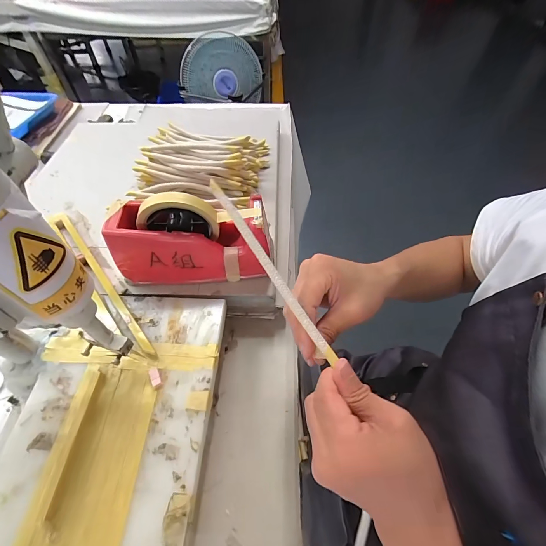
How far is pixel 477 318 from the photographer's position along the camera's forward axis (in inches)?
12.20

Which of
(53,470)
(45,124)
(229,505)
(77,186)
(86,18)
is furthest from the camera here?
(86,18)

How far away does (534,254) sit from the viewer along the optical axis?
0.262m

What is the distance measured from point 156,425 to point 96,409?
0.066 metres

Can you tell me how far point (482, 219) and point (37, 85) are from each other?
2.195 metres

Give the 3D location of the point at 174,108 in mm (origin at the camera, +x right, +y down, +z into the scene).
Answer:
(-239, -398, 740)

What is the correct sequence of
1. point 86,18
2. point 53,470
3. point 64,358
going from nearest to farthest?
point 53,470, point 64,358, point 86,18

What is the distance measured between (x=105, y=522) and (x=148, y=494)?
0.038 metres

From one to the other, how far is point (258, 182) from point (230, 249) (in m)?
0.203

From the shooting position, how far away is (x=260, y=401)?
388 millimetres

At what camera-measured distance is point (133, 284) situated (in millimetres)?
416

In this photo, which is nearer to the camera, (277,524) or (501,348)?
(501,348)

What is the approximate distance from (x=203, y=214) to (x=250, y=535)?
346mm

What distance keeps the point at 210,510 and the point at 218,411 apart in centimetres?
9.8

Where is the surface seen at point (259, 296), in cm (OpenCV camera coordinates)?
(-1.8, 3.2, 41.4)

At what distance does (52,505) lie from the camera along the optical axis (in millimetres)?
275

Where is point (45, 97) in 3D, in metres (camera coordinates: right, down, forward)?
(-0.562, -0.434, 0.753)

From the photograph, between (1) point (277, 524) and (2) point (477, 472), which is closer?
(2) point (477, 472)

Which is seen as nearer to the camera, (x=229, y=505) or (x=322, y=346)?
(x=322, y=346)

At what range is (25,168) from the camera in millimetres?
247

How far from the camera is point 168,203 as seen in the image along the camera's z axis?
340 mm

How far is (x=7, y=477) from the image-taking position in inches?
11.51

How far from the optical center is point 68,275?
222mm
